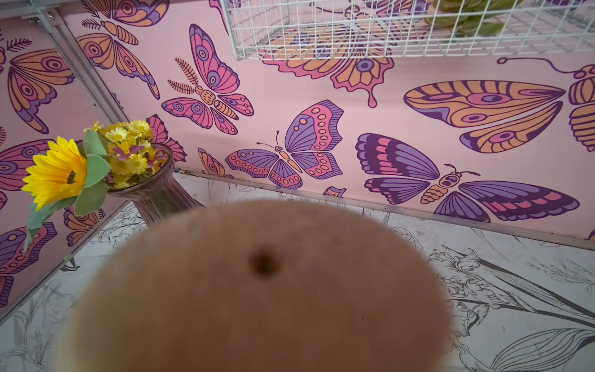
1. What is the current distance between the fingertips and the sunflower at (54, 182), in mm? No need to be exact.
303 mm
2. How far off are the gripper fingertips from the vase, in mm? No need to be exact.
283 mm
